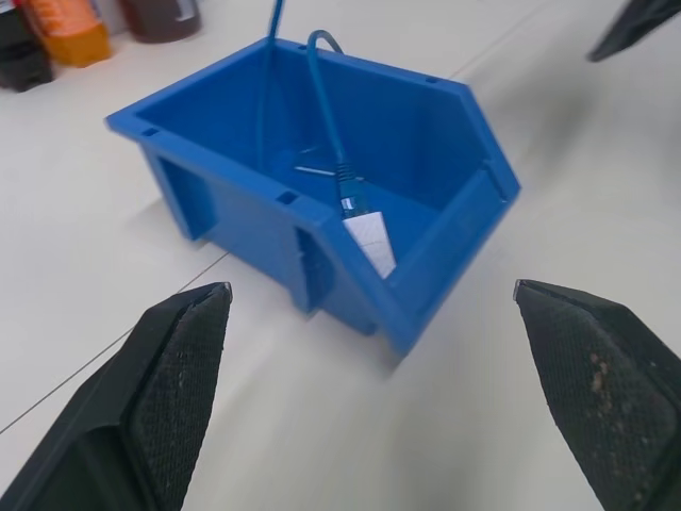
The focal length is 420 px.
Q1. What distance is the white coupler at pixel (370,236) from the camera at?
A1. 8.5 inches

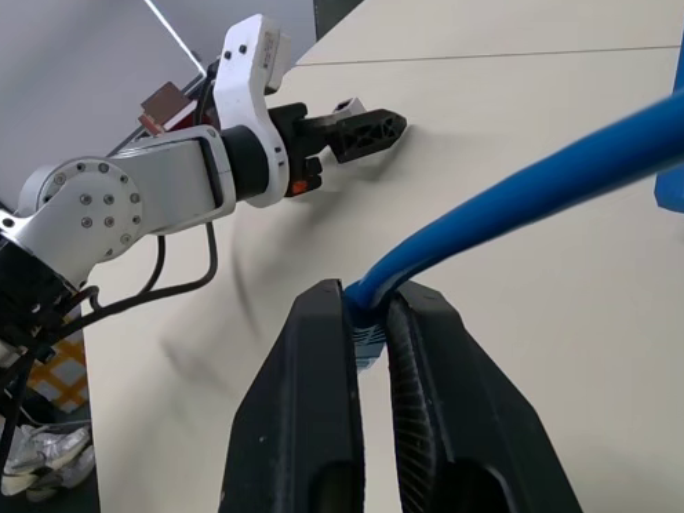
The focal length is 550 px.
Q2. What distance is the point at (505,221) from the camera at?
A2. 2.5 inches

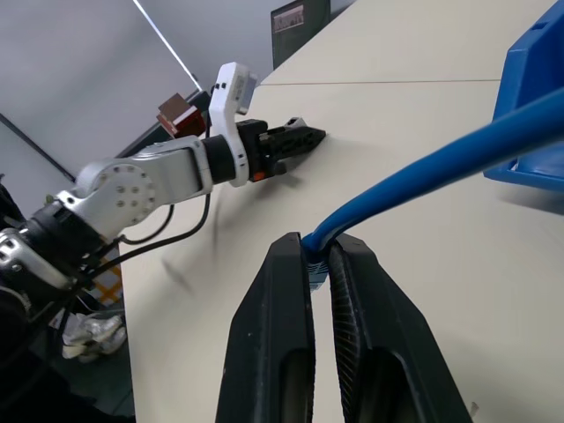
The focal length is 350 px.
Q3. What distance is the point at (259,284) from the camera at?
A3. 2.9 inches

